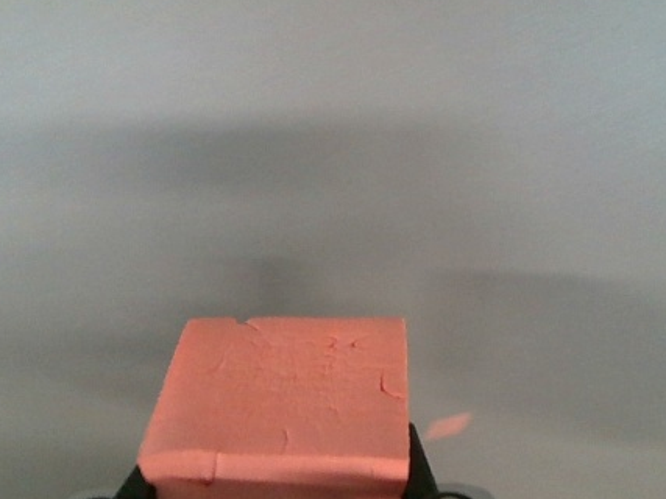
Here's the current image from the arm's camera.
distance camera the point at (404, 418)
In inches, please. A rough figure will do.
6

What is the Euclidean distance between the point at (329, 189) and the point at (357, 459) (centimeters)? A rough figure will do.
14

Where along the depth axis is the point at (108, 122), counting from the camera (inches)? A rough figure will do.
10

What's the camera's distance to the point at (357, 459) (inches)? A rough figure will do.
5

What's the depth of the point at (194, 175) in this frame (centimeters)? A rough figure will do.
26

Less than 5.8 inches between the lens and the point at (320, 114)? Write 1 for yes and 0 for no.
0

